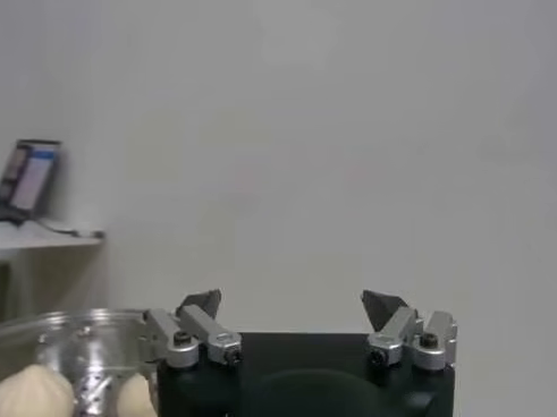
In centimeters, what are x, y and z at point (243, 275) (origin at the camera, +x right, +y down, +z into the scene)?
(-6.3, 12.0, 66.4)

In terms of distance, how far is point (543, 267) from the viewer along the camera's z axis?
0.393m

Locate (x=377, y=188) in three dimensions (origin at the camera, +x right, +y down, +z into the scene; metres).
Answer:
(0.136, -0.027, 0.515)

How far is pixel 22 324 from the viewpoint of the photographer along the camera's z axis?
1.305 feet

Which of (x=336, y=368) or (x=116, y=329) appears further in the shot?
(x=116, y=329)

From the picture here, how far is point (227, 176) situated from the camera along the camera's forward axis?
69.8cm

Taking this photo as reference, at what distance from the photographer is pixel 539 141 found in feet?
1.336

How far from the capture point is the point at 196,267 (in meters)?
0.743

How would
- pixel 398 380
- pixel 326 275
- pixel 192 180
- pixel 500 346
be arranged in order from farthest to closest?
pixel 192 180 → pixel 326 275 → pixel 500 346 → pixel 398 380

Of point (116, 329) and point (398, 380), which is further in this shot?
point (116, 329)

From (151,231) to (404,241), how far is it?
582 millimetres

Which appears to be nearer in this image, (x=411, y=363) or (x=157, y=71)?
(x=411, y=363)

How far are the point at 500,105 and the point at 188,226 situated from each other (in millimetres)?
575

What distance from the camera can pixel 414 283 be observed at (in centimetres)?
47.6

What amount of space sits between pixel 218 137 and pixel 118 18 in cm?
52.4

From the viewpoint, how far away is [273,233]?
62.3 centimetres

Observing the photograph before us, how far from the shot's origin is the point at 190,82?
2.559 ft

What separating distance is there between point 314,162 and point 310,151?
0.068ft

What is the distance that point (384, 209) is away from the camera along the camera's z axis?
1.661 feet

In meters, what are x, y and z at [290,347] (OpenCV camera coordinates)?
(0.005, 0.058, 0.155)

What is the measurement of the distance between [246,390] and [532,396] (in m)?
0.414

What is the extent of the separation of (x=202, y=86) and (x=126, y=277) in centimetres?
49.5

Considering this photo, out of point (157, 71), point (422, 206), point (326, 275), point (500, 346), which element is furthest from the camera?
point (157, 71)
